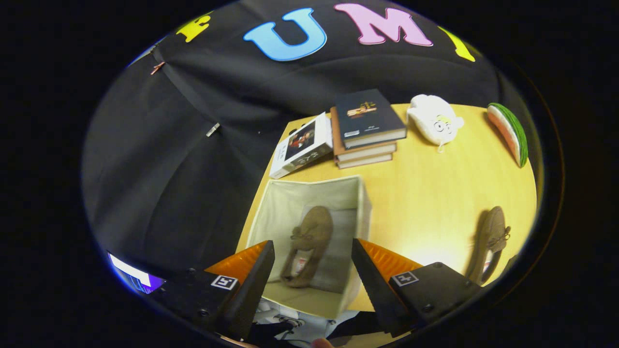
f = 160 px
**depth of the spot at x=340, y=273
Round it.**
The camera is 0.30 metres from the spot at x=340, y=273.

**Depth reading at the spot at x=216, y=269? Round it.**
The spot at x=216, y=269 sits about 0.08 metres away.

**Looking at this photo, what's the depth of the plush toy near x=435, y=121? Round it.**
I'd say 0.31 metres.

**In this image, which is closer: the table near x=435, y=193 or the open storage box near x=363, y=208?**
It looks like the open storage box is nearer.

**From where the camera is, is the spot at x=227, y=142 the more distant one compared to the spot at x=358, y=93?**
Yes.

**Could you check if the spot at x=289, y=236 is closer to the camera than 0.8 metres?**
Yes.

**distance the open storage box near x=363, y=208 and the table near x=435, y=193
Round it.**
Just about 0.24 metres.

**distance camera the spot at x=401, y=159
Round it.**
That's 0.40 metres.

